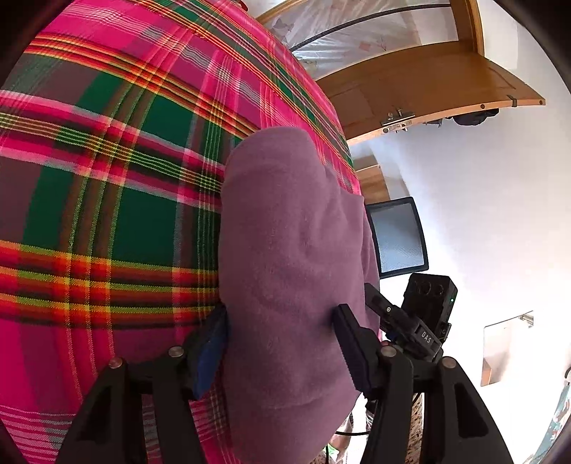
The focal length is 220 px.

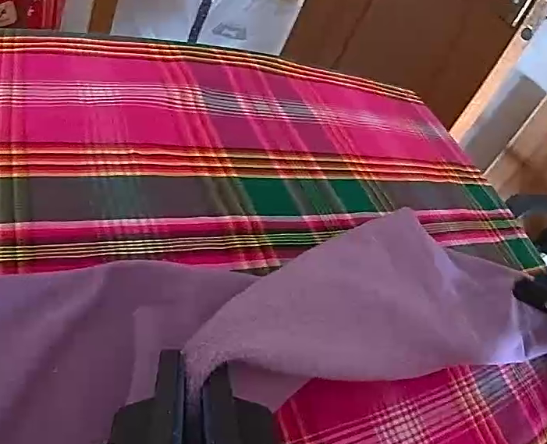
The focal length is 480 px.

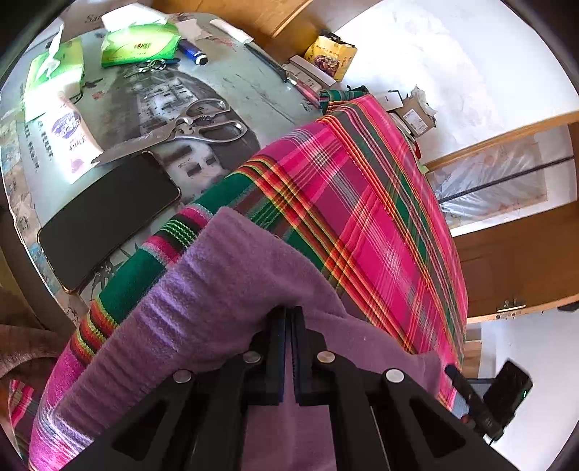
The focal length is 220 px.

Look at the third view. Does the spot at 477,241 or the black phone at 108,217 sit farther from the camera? spot at 477,241
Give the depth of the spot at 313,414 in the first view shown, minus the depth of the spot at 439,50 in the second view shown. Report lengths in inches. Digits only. -35.8
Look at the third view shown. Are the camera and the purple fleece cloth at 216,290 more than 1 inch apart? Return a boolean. true
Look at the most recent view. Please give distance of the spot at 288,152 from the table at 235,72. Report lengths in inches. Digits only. 12.6
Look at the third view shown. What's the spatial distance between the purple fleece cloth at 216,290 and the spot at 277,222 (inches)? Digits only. 3.0
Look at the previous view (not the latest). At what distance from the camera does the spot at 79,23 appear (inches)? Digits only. 44.4
